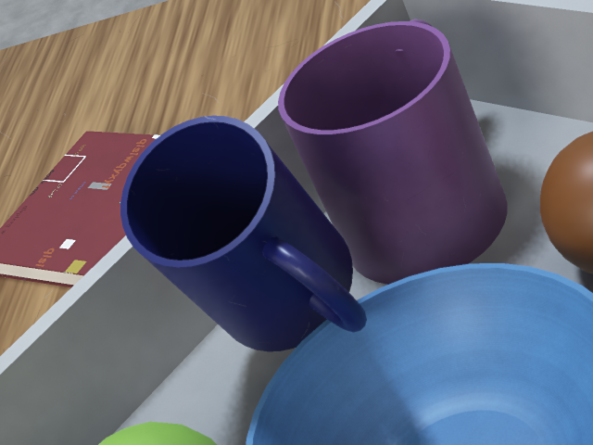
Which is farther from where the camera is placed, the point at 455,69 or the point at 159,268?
the point at 455,69

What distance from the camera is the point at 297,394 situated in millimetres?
596

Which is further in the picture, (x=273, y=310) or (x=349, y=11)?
(x=349, y=11)

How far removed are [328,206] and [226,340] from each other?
0.09 meters

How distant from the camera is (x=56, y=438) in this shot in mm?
654

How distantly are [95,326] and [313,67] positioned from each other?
165 millimetres

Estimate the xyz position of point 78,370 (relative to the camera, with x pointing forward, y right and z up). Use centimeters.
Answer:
(65.4, -10.2, -6.9)

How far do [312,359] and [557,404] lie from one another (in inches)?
4.16

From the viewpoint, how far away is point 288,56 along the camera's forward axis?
89.7 centimetres

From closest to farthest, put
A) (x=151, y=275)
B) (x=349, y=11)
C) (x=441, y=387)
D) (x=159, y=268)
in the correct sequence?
(x=159, y=268) < (x=441, y=387) < (x=151, y=275) < (x=349, y=11)

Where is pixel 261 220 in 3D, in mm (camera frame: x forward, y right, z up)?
(552, -14, 1)

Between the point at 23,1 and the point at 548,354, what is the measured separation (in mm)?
2630

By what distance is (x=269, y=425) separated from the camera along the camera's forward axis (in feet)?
1.91

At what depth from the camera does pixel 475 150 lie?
2.158ft

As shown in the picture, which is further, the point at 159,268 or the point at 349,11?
the point at 349,11

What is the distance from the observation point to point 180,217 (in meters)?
0.62

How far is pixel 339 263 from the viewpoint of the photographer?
2.034 feet

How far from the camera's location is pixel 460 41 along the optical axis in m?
0.75

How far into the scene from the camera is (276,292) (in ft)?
1.93

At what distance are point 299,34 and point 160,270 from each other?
0.38 metres

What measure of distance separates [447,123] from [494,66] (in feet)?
0.39

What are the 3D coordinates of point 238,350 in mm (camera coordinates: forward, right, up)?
(689, -29, -63)

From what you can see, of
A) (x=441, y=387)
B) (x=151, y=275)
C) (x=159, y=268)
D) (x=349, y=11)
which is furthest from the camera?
(x=349, y=11)
